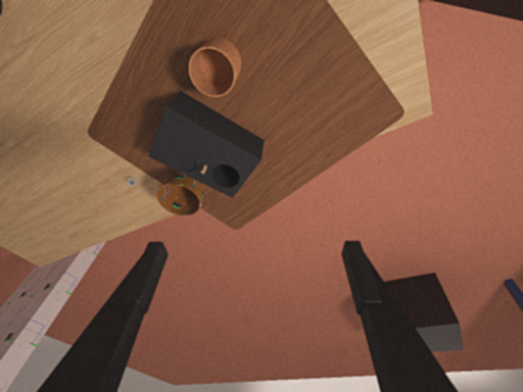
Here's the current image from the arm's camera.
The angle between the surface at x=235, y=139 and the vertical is 1°.
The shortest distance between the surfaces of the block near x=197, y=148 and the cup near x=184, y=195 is 22 millimeters.
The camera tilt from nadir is 42°.
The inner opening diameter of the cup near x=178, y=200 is 85 millimeters.
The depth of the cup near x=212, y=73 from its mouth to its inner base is 50 millimeters.
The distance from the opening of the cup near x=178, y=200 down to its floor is 69 millimeters.
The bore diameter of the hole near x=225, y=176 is 53 millimeters.
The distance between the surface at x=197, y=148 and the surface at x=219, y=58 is 142 millimeters.
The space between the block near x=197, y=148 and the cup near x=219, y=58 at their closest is 45 millimeters.
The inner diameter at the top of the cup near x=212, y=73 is 62 millimeters.
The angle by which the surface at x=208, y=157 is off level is 0°.
